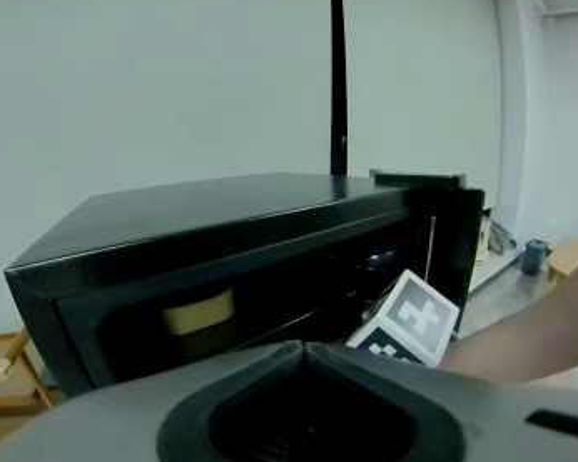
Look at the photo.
Operator: The spot at (458, 241) or the spot at (112, 382), farther from camera?
Robot: the spot at (458, 241)
Operator: Verify: the spot at (87, 369) has smaller depth from the camera than the spot at (478, 155).
Robot: yes
Operator: Estimate the distance between the camera and the spot at (112, 27). Answer in mm.
Robot: 577 mm
Operator: From this vantage point, how far off is the spot at (129, 55)? Answer in mm.
Robot: 633 mm
